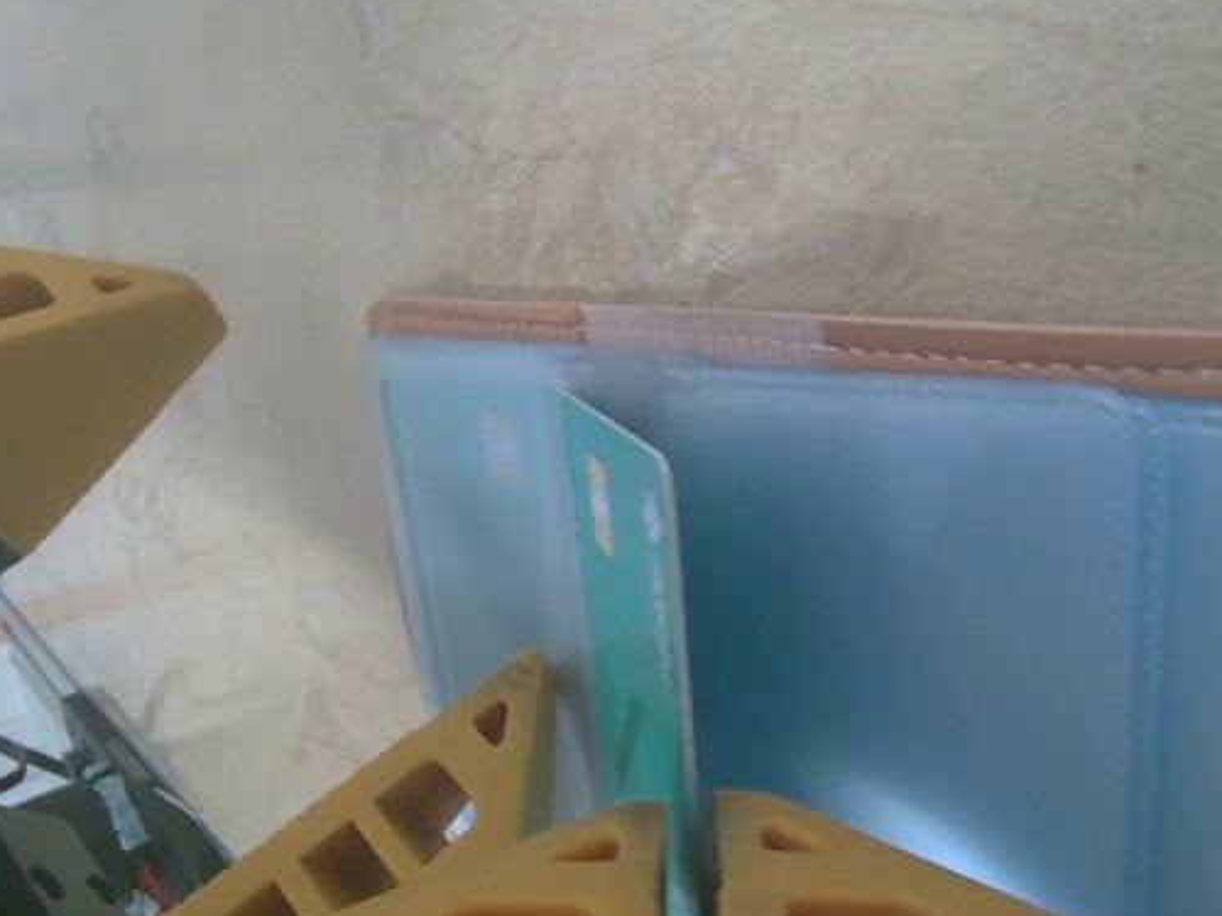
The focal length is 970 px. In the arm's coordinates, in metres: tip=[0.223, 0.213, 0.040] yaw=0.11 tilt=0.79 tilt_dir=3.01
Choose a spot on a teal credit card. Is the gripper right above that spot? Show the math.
Teal credit card: pixel (630, 618)
Where the gripper would land: (849, 738)
Gap right in the image ≈ -0.017 m
Gap up in the image ≈ 0.016 m
Image right, in the arm's axes = (cos(yaw), sin(yaw)) = (cos(0.11), sin(0.11)) = (0.994, 0.110)
Image up, in the arm's axes = (-sin(yaw), cos(yaw)) = (-0.110, 0.994)
Move = gap right × image right + gap up × image up = -0.017 × (0.994, 0.110) + 0.016 × (-0.110, 0.994) = (-0.019, 0.014) m
New position = tip + move = (0.223, 0.213) + (-0.019, 0.014) = (0.204, 0.227) m
Distance to move = √((-0.019)² + 0.014²) = 0.024 m
Lined up (within 0.02 m)? 0.024 ≥ 0.02, so no
